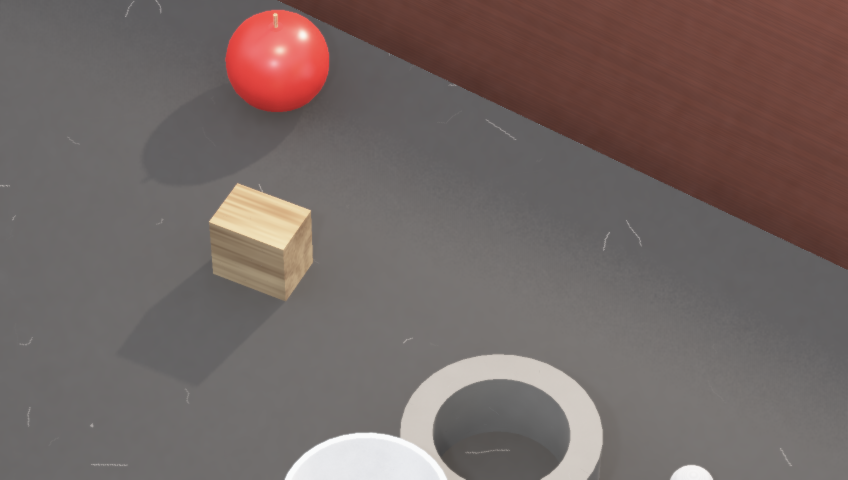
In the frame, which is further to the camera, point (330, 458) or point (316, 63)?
point (316, 63)

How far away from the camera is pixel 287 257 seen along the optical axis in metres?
1.562

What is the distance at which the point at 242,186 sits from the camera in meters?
1.584

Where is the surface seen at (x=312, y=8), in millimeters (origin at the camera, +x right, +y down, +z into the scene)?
(-99, -205, 2348)

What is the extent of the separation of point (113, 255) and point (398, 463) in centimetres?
29.0

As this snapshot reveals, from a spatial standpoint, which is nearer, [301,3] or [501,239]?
[501,239]

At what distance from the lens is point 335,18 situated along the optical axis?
2338 millimetres

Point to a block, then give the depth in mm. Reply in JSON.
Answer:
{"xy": [261, 242], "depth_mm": 1555}

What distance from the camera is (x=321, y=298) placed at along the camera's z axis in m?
1.587

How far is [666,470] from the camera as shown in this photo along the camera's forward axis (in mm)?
1503

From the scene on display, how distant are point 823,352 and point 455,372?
9.03 inches

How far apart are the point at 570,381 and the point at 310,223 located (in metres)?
0.198

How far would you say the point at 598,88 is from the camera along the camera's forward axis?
86.38 inches

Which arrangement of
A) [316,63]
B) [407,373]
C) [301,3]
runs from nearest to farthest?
[407,373] → [316,63] → [301,3]

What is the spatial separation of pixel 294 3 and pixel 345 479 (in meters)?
1.005

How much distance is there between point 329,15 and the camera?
234.0 centimetres

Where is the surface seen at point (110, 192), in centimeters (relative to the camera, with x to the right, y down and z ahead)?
(-19.4, -2.9, 164.3)

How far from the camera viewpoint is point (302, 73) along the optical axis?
165.2 cm
